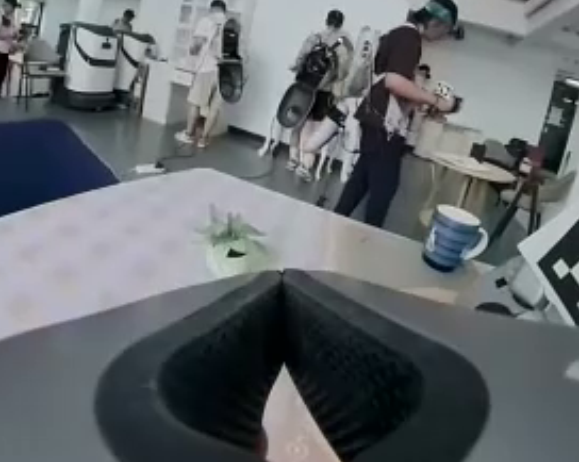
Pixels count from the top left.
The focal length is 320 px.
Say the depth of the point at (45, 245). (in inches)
It's roughly 15.5 inches from the lens.
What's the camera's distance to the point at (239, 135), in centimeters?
Maybe 407.0 centimeters.
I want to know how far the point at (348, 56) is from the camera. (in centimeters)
About 292.6 centimeters from the camera.
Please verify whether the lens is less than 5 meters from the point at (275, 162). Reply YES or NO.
YES.
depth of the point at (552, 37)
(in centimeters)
342.6 centimeters from the camera.
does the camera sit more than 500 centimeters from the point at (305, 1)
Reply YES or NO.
NO.
